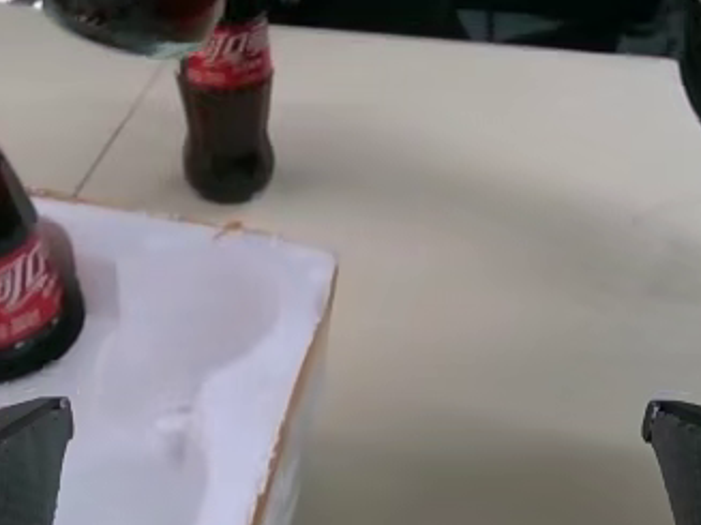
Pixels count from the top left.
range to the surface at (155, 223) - 0.327 m
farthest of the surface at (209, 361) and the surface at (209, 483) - the surface at (209, 361)
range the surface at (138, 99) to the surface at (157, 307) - 0.350 m
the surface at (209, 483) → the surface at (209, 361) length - 0.064 m
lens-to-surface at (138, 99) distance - 0.628 m
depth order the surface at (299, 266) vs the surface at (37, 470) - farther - the surface at (299, 266)
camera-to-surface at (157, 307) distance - 0.316 m
